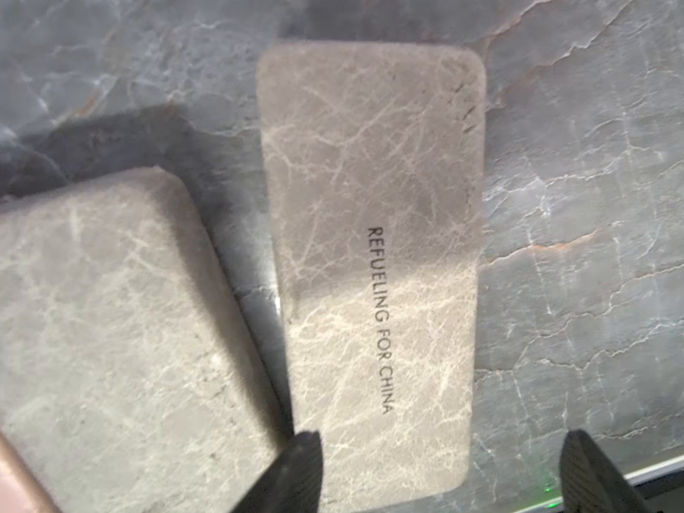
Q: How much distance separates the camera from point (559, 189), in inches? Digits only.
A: 6.3
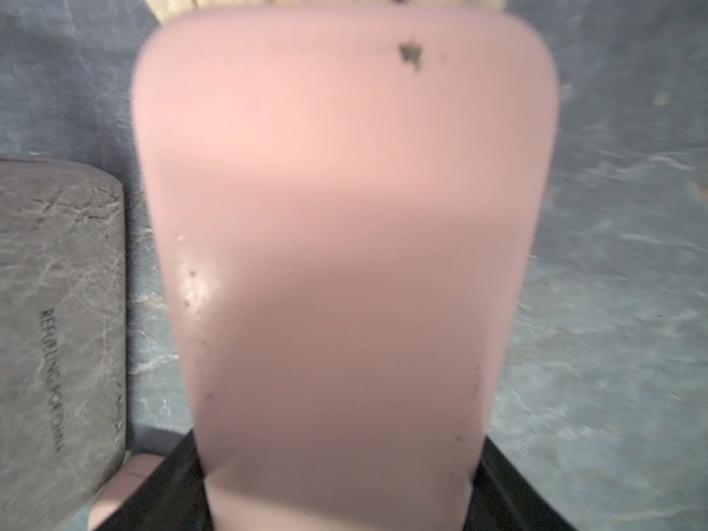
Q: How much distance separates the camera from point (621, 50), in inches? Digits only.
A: 5.0
